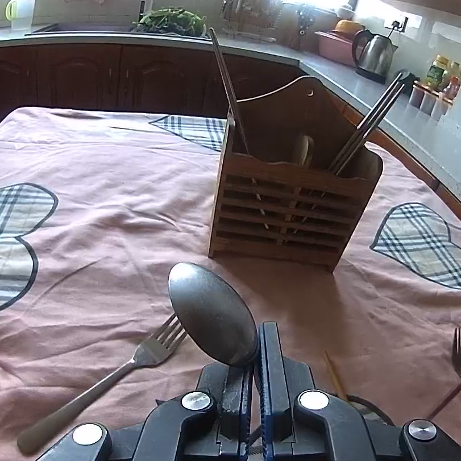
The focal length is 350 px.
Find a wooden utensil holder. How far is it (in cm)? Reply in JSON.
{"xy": [291, 206], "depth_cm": 32.4}
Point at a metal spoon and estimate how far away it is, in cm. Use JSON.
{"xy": [211, 314], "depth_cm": 8.6}
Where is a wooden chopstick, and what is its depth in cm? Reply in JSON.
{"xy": [335, 374], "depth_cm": 27.1}
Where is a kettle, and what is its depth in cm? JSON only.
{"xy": [373, 53], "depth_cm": 134.7}
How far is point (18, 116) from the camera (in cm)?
50.5
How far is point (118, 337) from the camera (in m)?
0.25
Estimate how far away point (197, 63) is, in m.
1.24
